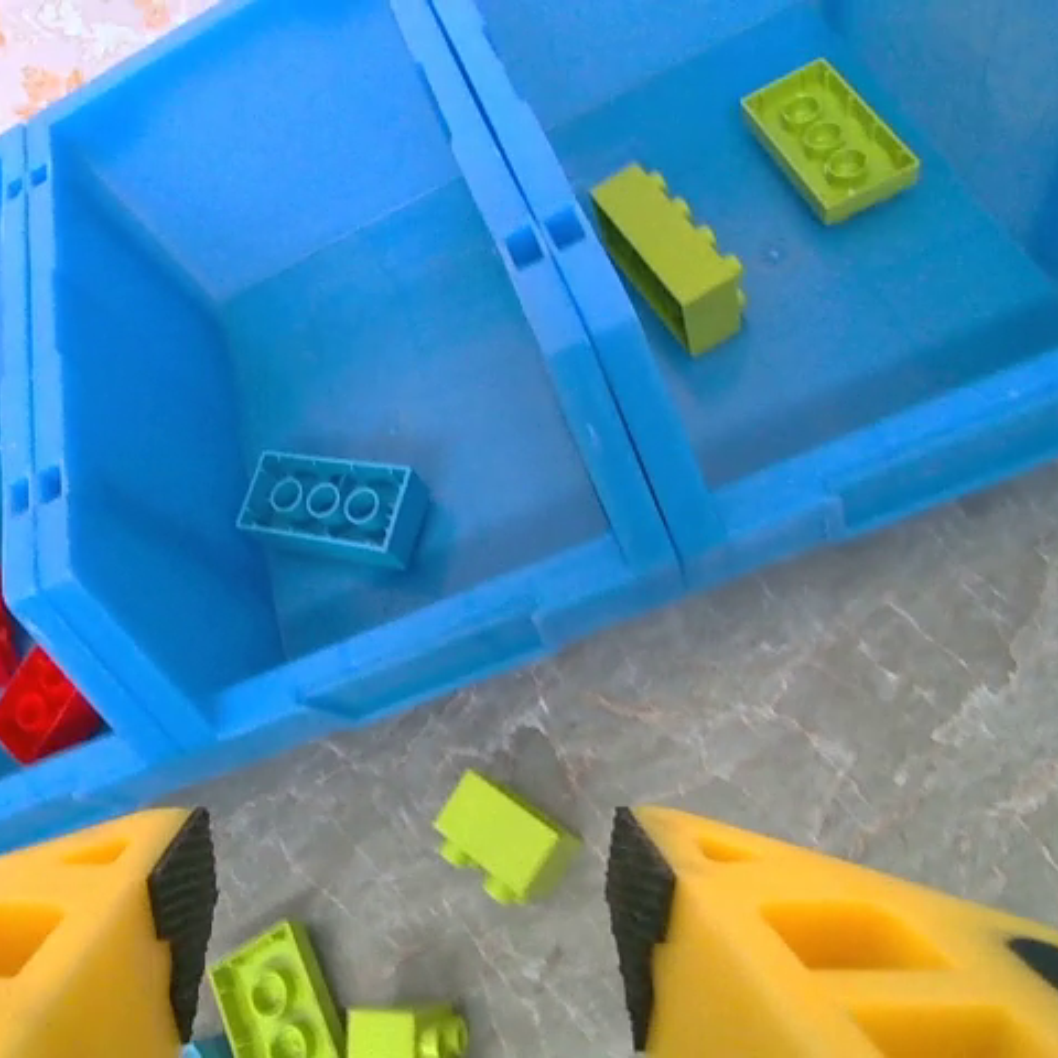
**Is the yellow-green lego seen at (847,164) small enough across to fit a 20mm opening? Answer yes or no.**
No

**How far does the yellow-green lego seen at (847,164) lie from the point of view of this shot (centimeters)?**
29.9

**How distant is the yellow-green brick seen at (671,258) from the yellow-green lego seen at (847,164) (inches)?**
3.1

